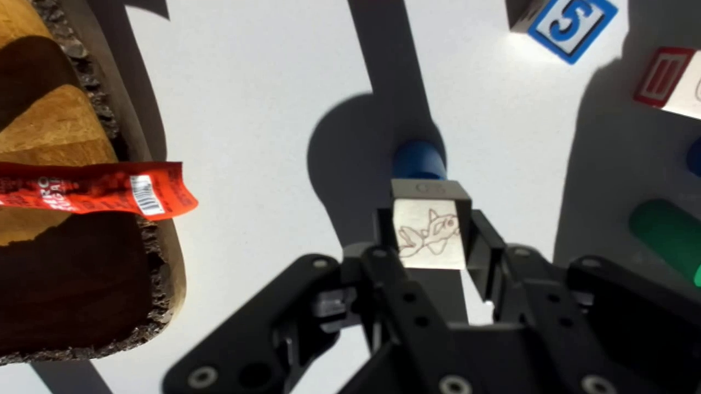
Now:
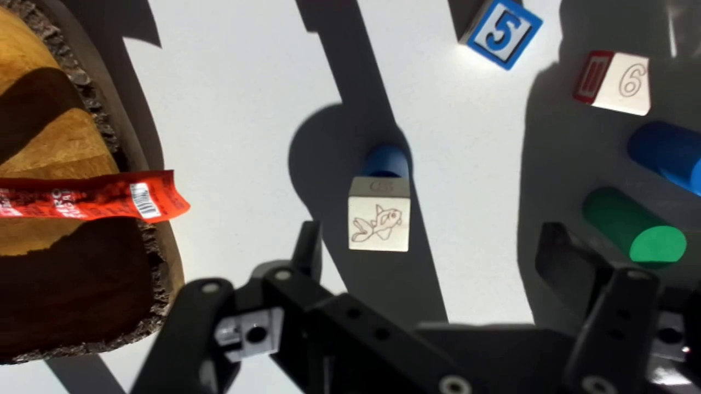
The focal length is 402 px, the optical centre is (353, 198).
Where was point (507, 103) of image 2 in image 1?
[558, 102]
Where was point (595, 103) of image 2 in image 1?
[665, 106]
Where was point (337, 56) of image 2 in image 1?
[370, 39]
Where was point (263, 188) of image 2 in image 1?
[277, 184]
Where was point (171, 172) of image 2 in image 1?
[179, 164]
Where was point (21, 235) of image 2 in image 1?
[2, 223]
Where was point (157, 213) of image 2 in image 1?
[161, 210]
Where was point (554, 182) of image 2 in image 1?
[601, 191]
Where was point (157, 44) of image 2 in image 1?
[165, 15]
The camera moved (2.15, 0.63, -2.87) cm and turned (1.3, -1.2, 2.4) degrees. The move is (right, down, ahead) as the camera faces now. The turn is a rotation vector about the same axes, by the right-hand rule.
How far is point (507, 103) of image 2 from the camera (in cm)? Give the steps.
Same point in image 1: (558, 102)
Lens distortion: small
With the camera's turn undone = (558, 102) rotated by (-1.3, 1.2, -2.4) degrees = (564, 102)
Shift in x = 564 − 507 = 57 px
Pixels from centre = 564 − 353 = 211 px
Depth = (focal length × move right − pixels from centre × move ahead) / shift = (402 × 2.15 − 211 × (-2.87)) / 57 = (864.3 − (-605.57)) / 57 = 1469.87 / 57 = 25.8 cm
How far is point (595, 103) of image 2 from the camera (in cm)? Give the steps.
Same point in image 1: (665, 106)
Lens distortion: small
With the camera's turn undone = (665, 106) rotated by (-1.3, 1.2, -2.4) degrees = (673, 101)
Shift in x = 673 − 595 = 78 px
Pixels from centre = 673 − 353 = 320 px
Depth = (focal length × move right − pixels from centre × move ahead) / shift = (402 × 2.15 − 320 × (-2.87)) / 78 = (864.3 − (-918.4)) / 78 = 1782.7 / 78 = 22.9 cm
